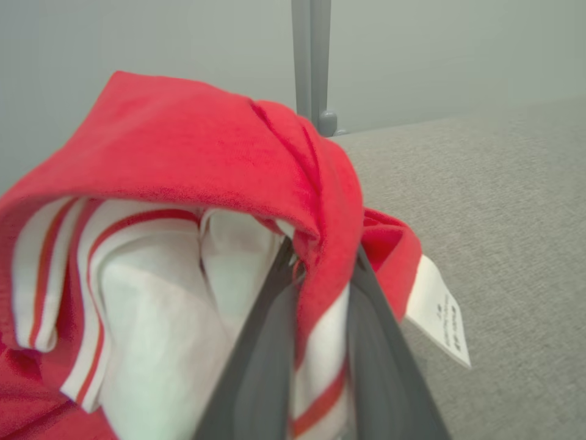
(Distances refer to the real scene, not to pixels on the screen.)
Operator: Straight-line distance, the point at <400, 190> to the point at <479, 370>? A rough figure will do.
Robot: 136 mm
Operator: From this vantage point, how far off is the point at <144, 64>? A rough figure will do.
Robot: 441 mm
Operator: What depth would a depth sensor at the camera report for the point at <400, 190>? A rough figure will do.
Robot: 235 mm
Operator: distance from camera to the point at <479, 370>? A rough figure will do.
Robot: 141 mm
Operator: With the point at <461, 192> as zero, what's the depth of the point at <426, 66>? A rough figure will do.
Robot: 358 mm
Operator: From where the camera stands, is the point at <243, 56> or the point at <414, 153> closer?
Robot: the point at <414, 153>
